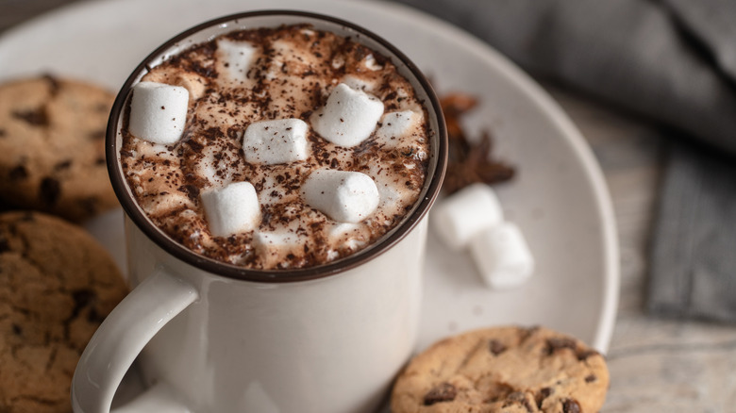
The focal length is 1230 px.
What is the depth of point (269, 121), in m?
0.287
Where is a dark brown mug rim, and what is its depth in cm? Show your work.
Pixel: (287, 272)
Edge pixels: (108, 171), (445, 165)
Apparent size = sqrt((445 - 108)^2 + (171 - 165)^2) = 337 px
Real size ≈ 7.3 cm
Depth = focal length * real size / apparent size = 1230 * 7.3 / 337 = 26.6 cm
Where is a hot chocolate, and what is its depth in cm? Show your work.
Pixel: (276, 146)
Edge pixels: (123, 146), (428, 149)
Apparent size = sqrt((428 - 123)^2 + (149 - 146)^2) = 305 px
Real size ≈ 7.0 cm
Depth = focal length * real size / apparent size = 1230 * 7.0 / 305 = 28.2 cm
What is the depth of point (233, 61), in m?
0.300
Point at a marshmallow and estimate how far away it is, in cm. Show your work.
Pixel: (342, 194)
Edge pixels: (302, 186), (377, 203)
Apparent size = sqrt((377 - 302)^2 + (203 - 186)^2) = 77 px
Real size ≈ 1.7 cm
Depth = focal length * real size / apparent size = 1230 * 1.7 / 77 = 27.2 cm
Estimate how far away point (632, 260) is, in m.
0.414
